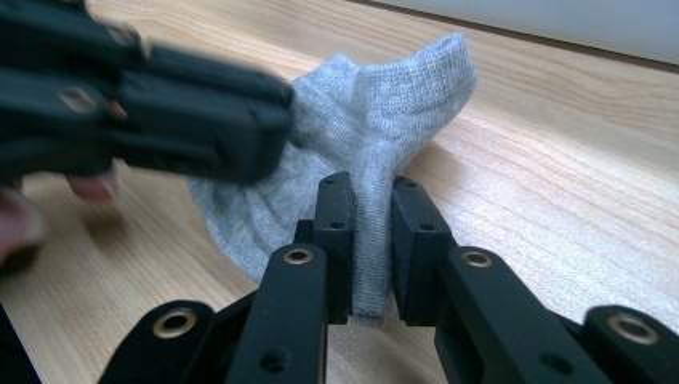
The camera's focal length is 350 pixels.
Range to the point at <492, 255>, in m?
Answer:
0.068 m
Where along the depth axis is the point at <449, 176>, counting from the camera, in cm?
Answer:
12.1 cm
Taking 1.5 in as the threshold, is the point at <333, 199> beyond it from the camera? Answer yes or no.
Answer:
Yes
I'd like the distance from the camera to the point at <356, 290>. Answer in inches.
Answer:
3.3 in
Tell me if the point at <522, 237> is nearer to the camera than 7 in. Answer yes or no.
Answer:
Yes
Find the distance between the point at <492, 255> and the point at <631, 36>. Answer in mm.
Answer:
111 mm
